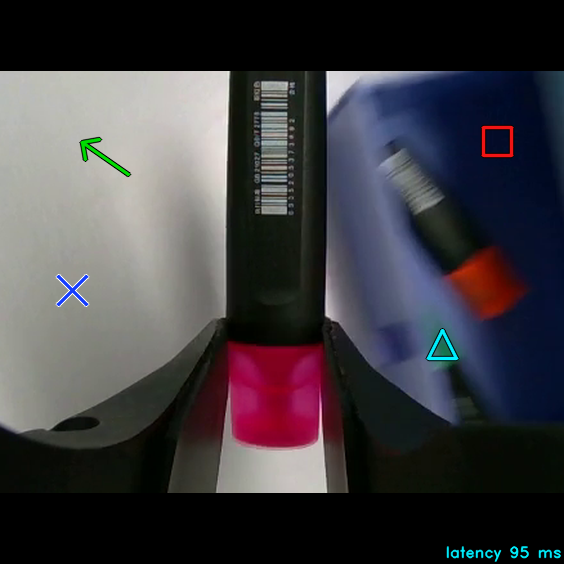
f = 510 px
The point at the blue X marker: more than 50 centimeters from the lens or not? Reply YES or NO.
NO
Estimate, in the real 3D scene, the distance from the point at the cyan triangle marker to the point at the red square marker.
12 centimeters
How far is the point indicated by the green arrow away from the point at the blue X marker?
7 centimeters
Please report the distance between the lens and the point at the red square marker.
27 centimeters
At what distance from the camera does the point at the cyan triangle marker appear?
27 centimeters
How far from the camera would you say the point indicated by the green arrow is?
25 centimeters
